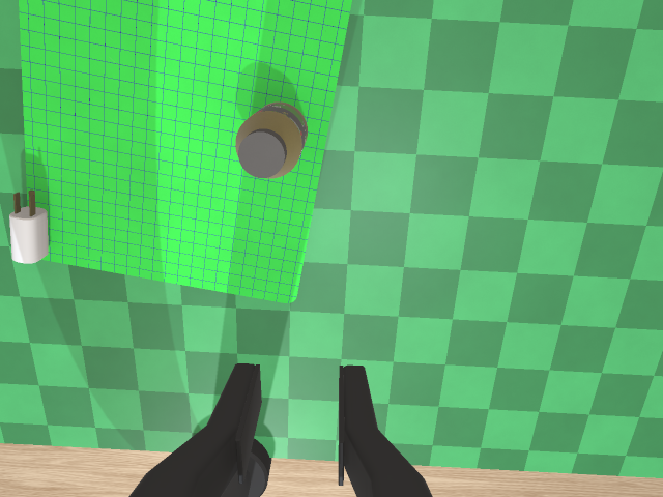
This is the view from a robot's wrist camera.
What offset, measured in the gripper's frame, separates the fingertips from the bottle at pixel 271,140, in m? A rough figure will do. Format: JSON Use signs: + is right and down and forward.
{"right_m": -0.03, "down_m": -0.04, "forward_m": 0.20}
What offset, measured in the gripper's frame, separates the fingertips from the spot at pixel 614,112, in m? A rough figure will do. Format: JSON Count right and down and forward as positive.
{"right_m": 0.23, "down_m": -0.04, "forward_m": 0.31}
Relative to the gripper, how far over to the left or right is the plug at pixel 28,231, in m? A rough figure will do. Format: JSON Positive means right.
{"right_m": -0.25}
